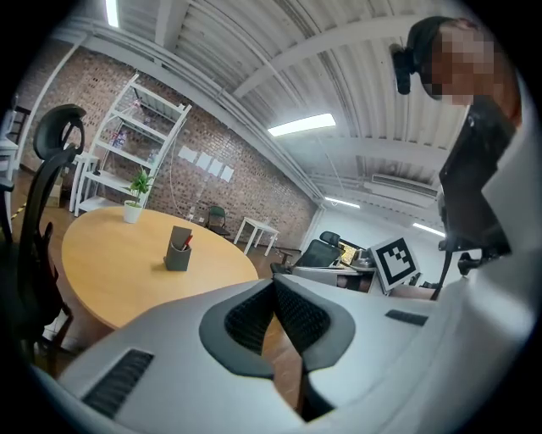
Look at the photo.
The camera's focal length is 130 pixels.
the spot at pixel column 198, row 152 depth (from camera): 1.99 m
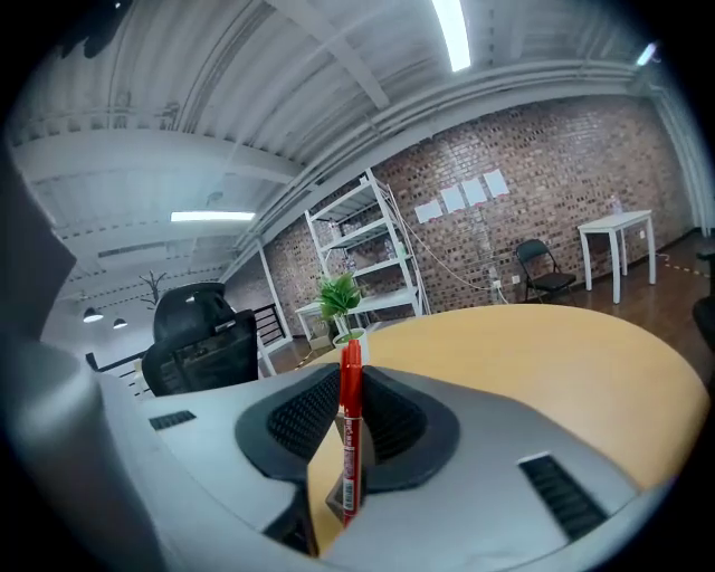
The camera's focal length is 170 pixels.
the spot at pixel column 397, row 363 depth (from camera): 0.43 m
